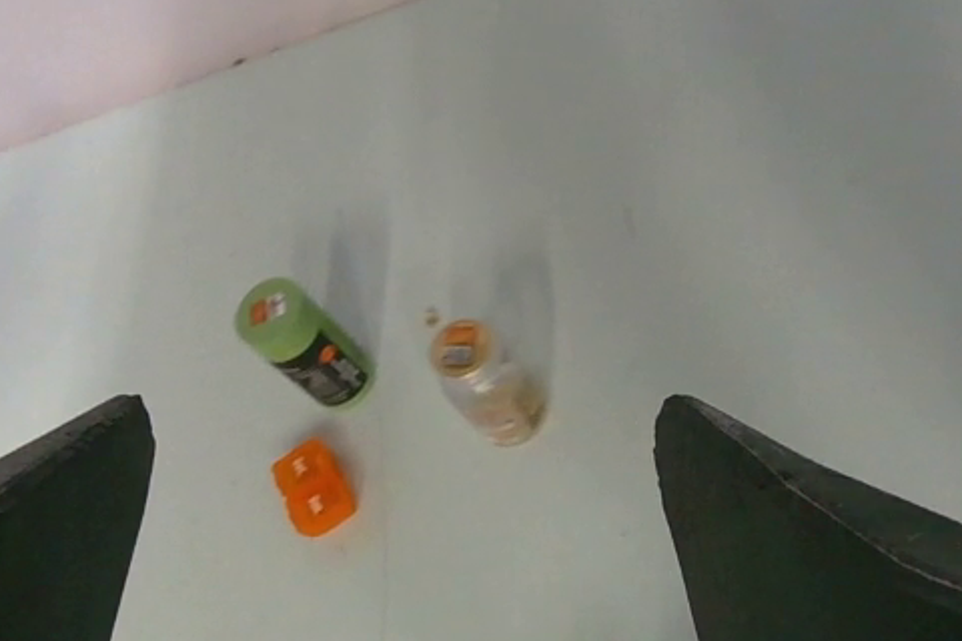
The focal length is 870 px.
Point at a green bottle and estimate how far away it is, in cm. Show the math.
Position in the image: (283, 323)
Edges: (281, 369), (331, 319)
Size in pixels = sqrt((331 - 281)**2 + (369 - 319)**2) = 71 px
Actual size ~ 4.5 cm
Depth = focal length * actual size / size in pixels = 870 * 4.5 / 71 = 55.1 cm
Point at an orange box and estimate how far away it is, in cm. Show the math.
Position in the image: (313, 483)
Edges: (292, 451), (333, 527)
Size in pixels = sqrt((333 - 292)**2 + (527 - 451)**2) = 86 px
Actual size ~ 5.9 cm
Depth = focal length * actual size / size in pixels = 870 * 5.9 / 86 = 59.7 cm
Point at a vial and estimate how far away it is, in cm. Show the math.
Position in the image: (490, 387)
Edges: (458, 407), (509, 363)
Size in pixels = sqrt((509 - 458)**2 + (407 - 363)**2) = 67 px
Actual size ~ 4.0 cm
Depth = focal length * actual size / size in pixels = 870 * 4.0 / 67 = 51.9 cm
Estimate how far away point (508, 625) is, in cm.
49.9
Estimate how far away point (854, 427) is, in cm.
47.2
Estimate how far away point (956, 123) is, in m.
0.53
